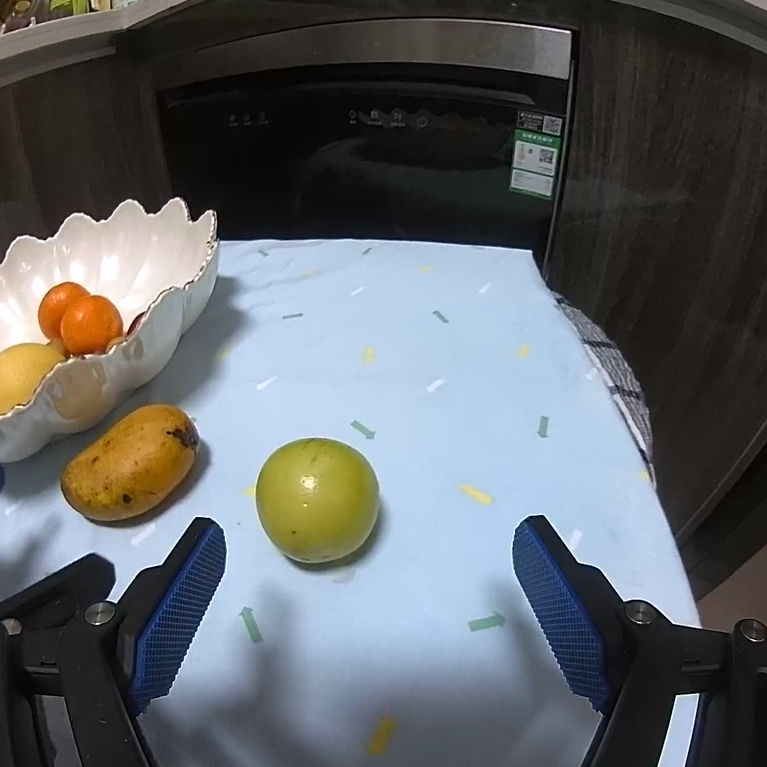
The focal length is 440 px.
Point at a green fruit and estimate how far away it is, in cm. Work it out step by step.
Location: (316, 491)
Endpoints: (317, 438), (317, 562)
Apparent size = 562 − 438 = 124 px
Actual size ≈ 4.6 cm
Distance from the camera = focal length × actual size / apparent size = 440 × 4.6 / 124 = 16.3 cm
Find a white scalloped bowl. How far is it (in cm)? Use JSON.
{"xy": [156, 264], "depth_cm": 32.3}
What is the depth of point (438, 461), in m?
0.208
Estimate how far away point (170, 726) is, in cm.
11.8
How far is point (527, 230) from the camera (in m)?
0.404
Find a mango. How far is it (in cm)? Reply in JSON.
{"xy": [144, 456], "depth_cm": 17.7}
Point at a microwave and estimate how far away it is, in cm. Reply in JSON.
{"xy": [431, 128], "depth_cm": 38.1}
